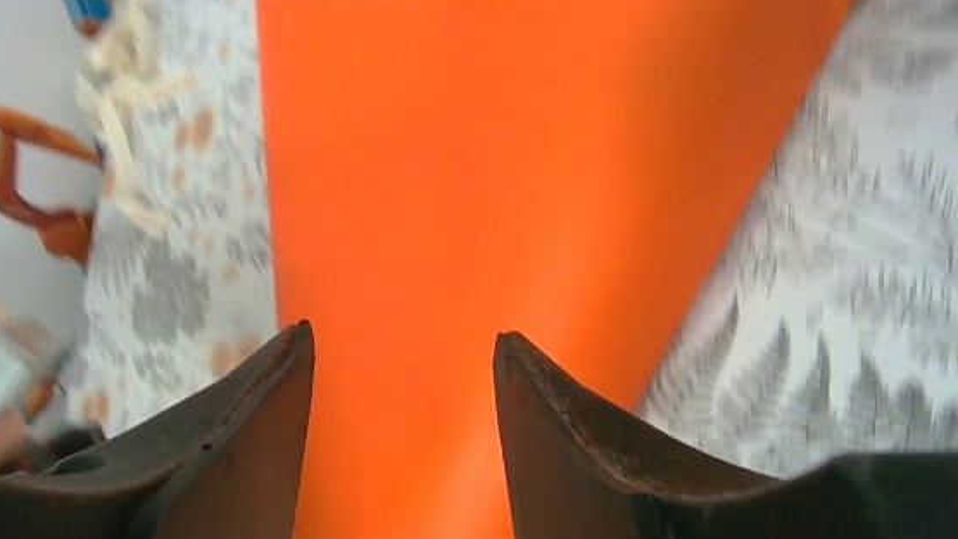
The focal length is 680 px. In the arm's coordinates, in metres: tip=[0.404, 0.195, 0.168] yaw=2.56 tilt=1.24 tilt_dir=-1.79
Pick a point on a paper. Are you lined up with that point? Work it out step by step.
Paper: pixel (544, 190)
Where the gripper would land, going straight down: (704, 369)
Gap right in the picture ≈ -0.028 m
Gap up in the picture ≈ 0.063 m
Picture right, in the arm's axes = (cos(yaw), sin(yaw)) = (cos(2.56), sin(2.56)) = (-0.836, 0.549)
Picture up, in the arm's axes = (-sin(yaw), cos(yaw)) = (-0.549, -0.836)
Move = gap right × picture right + gap up × picture up = -0.028 × (-0.836, 0.549) + 0.063 × (-0.549, -0.836) = (-0.011, -0.068) m
Target = tip + move = (0.404, 0.195) + (-0.011, -0.068) = (0.393, 0.127) m
Length of the move = √((-0.011)² + (-0.068)²) = 0.069 m
Lined up (within 0.02 m)? 0.069 ≥ 0.02, so no
